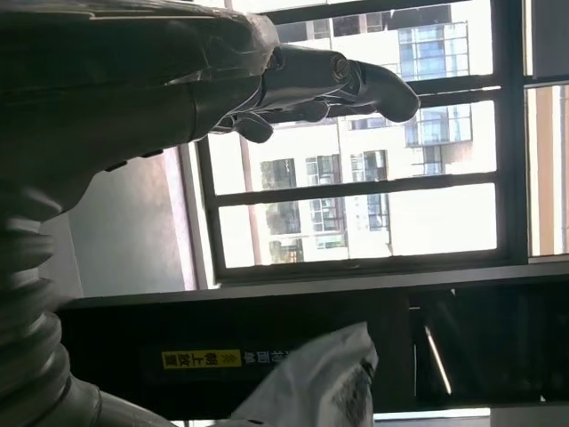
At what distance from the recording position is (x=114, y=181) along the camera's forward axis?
25.90 inches

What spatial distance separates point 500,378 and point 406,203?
2518 millimetres

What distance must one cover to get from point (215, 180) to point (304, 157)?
0.736 m

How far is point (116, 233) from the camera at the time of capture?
0.652 meters

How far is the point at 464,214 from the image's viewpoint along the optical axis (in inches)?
106.75

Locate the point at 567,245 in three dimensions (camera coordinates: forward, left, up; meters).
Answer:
(2.540, -1.980, -0.220)

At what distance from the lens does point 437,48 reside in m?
2.607

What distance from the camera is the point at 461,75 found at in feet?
8.487

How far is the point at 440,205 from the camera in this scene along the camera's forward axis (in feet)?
9.004

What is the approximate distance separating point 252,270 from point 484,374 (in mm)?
2731

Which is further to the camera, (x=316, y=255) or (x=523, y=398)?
(x=316, y=255)

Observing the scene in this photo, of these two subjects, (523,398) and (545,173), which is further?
(545,173)

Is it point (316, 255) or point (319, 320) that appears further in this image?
point (316, 255)

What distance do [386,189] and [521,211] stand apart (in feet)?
3.095

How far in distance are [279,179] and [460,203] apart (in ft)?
4.442

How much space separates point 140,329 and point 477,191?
8.933ft

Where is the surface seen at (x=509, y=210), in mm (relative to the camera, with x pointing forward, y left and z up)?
(2597, -1588, 23)

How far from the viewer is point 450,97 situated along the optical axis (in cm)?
262.9

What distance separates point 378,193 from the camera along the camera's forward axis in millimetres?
2840

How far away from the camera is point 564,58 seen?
231.7cm

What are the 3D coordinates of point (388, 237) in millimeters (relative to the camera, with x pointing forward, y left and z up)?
(2861, -792, -177)
